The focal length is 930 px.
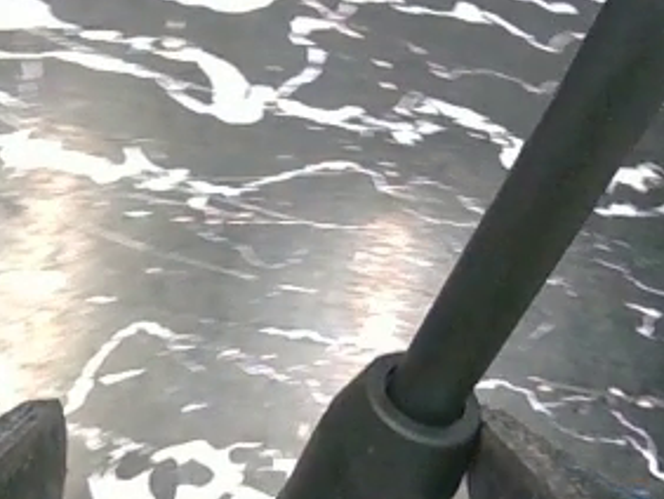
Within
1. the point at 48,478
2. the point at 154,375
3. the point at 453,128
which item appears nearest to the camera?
the point at 48,478

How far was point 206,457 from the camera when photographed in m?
0.276

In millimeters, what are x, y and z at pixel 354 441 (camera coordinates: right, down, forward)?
(3, 28, 135)

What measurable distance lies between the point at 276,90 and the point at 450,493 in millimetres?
199

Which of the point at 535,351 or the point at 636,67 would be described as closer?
the point at 636,67

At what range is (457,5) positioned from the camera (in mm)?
340

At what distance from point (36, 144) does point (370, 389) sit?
0.633 ft

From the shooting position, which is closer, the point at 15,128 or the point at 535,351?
the point at 15,128

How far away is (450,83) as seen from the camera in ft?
1.085

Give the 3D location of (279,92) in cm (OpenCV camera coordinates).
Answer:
(-1.8, -5.2, 31.4)

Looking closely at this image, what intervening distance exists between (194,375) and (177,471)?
0.030 meters

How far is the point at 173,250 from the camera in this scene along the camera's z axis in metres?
0.291

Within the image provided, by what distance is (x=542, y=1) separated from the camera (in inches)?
13.72

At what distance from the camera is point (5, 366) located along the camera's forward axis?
0.270 m

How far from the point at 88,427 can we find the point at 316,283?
3.35 inches

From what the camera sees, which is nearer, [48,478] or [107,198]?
[48,478]

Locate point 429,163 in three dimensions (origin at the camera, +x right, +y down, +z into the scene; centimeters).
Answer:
(3.3, -2.9, 32.0)

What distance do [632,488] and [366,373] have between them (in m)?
0.203

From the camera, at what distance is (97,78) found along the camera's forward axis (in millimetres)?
301

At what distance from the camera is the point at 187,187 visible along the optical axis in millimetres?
298

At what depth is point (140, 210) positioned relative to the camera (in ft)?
0.959

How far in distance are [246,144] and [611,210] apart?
0.130m

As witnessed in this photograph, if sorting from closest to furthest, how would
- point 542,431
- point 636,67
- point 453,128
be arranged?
point 636,67
point 542,431
point 453,128
